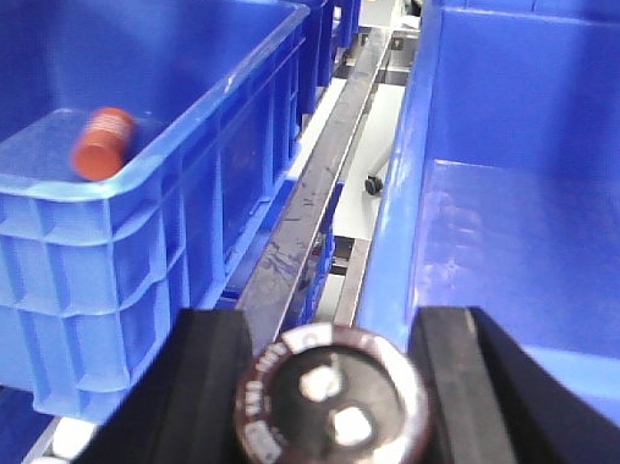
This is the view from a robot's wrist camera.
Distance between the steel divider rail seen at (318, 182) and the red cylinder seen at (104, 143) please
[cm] 20.8 cm
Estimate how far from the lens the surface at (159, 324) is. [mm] 378 mm
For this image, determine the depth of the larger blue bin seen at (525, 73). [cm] 56.5 cm
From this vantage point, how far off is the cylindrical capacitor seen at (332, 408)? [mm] 89 mm
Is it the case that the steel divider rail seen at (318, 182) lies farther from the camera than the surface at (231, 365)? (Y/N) Y
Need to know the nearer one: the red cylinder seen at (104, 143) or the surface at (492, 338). The surface at (492, 338)
